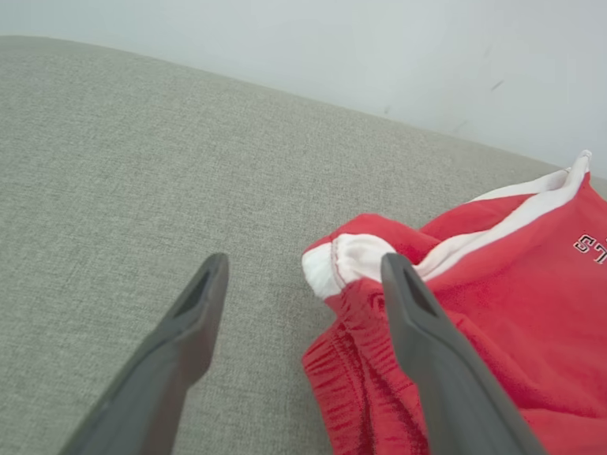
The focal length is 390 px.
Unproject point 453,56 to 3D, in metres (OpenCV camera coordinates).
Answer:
(0.170, -0.195, 0.431)

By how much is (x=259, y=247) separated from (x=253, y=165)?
0.200 ft

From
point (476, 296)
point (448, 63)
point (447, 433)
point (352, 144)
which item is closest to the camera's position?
point (447, 433)

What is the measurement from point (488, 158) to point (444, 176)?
0.068 meters

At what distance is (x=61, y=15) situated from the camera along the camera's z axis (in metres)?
0.419

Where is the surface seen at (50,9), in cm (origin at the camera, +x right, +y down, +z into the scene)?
(-28.7, -24.8, 41.5)

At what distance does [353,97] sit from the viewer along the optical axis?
0.472m

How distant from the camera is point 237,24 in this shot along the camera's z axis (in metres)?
0.419

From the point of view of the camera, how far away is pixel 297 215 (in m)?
0.202

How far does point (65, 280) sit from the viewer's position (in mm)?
153

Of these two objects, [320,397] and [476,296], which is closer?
[320,397]

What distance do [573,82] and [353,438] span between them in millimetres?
501

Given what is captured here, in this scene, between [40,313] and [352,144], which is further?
[352,144]

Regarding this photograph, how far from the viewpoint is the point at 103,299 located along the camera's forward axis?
0.151 metres

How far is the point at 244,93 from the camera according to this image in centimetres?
28.2

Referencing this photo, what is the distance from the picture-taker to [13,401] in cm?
12.2

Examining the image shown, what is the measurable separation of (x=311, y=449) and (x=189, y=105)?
217mm

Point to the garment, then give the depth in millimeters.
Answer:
(586, 330), 179 millimeters
